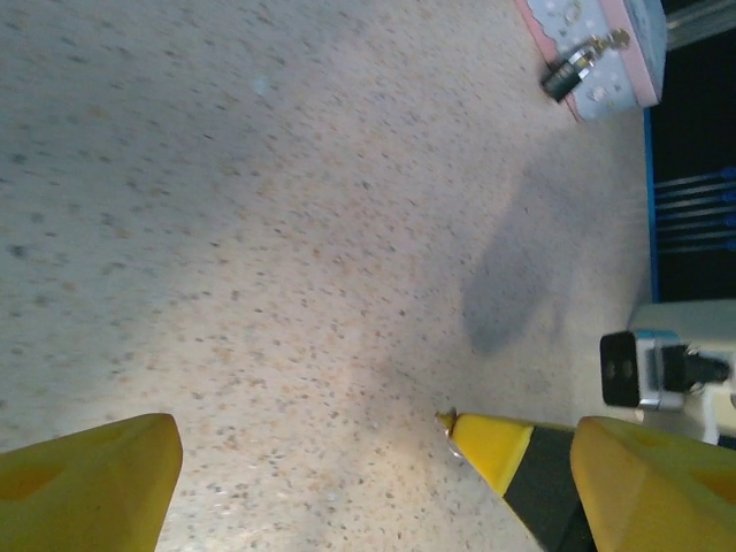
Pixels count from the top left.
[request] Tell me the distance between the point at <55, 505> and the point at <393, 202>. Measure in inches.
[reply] 8.6in
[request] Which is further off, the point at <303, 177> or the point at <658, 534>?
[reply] the point at <303, 177>
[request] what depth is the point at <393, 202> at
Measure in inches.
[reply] 10.1in
